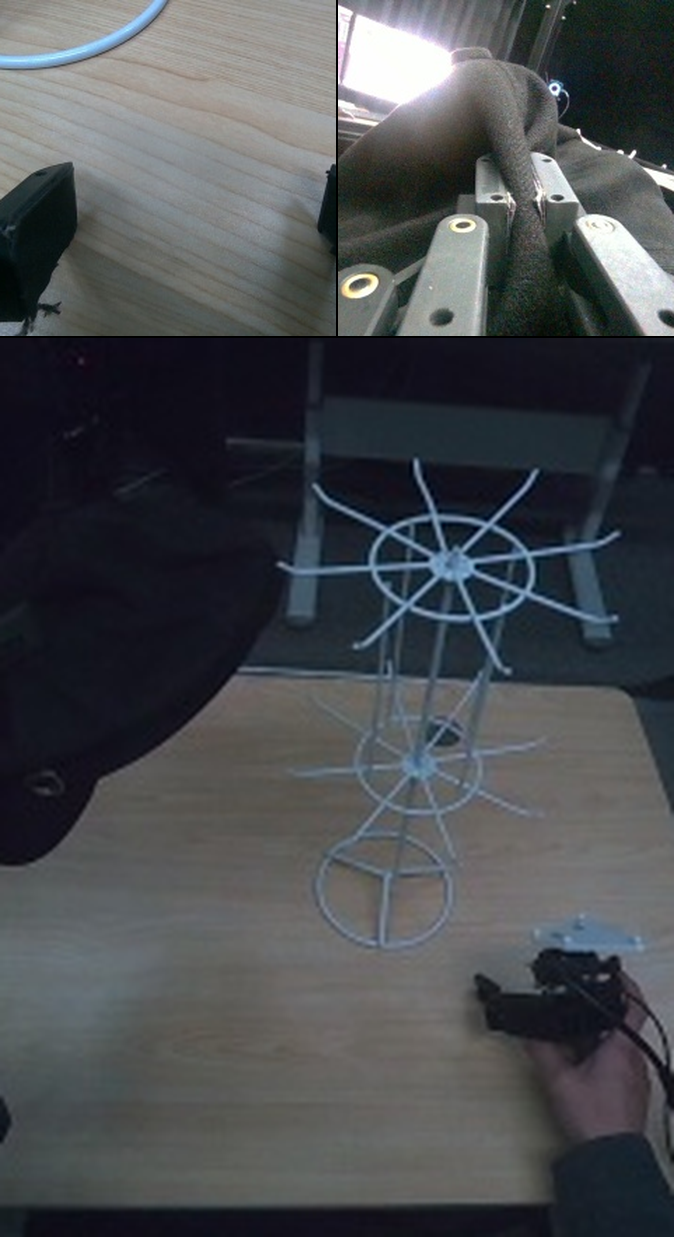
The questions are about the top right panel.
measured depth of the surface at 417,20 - 1.91 metres
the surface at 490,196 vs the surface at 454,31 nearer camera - the surface at 490,196
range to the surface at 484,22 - 2.23 metres
